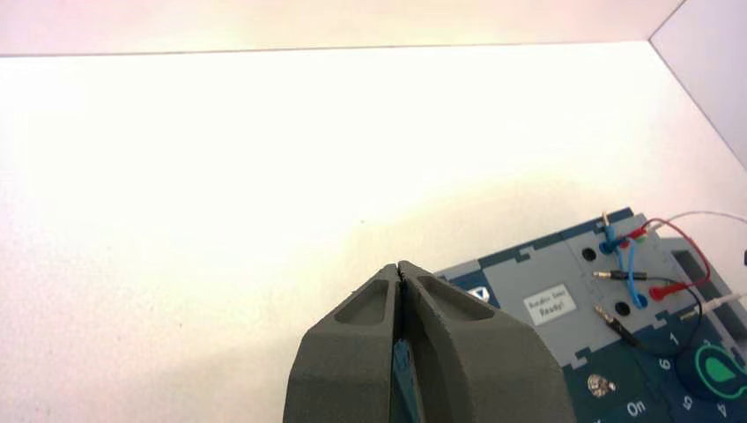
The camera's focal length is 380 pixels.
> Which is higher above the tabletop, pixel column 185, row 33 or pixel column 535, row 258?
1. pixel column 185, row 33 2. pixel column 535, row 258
2. pixel column 535, row 258
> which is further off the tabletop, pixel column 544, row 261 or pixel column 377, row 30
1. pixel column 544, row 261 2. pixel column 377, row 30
1. pixel column 544, row 261
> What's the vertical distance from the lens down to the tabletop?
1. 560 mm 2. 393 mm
2. 393 mm
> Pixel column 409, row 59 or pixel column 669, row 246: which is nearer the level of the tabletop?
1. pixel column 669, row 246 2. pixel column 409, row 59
2. pixel column 409, row 59
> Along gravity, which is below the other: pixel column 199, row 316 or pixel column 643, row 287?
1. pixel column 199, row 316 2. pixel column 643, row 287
1. pixel column 199, row 316
